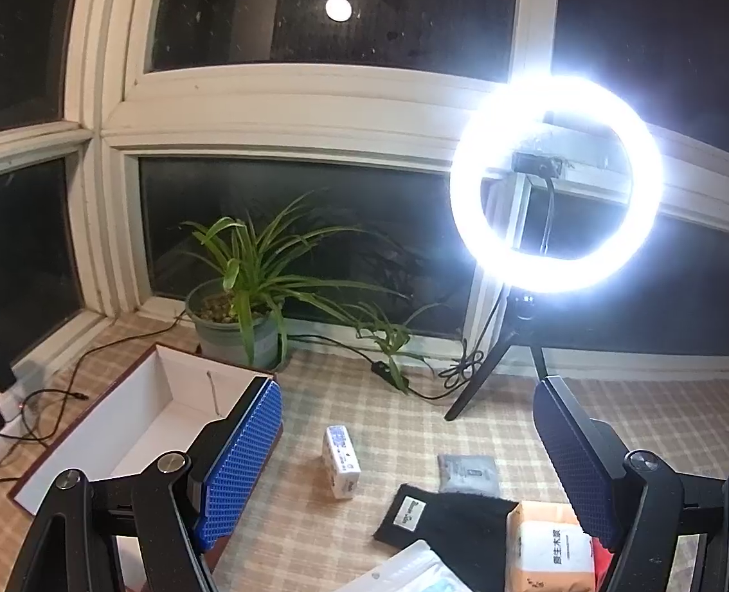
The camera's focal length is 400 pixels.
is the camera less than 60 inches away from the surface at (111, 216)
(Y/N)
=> Y
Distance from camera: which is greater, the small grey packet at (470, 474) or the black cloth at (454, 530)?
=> The small grey packet
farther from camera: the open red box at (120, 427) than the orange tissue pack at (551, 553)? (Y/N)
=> Y
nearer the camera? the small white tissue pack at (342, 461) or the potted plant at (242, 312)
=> The small white tissue pack
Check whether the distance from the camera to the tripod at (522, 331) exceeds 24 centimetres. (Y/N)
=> Y
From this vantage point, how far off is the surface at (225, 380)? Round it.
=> 48 centimetres
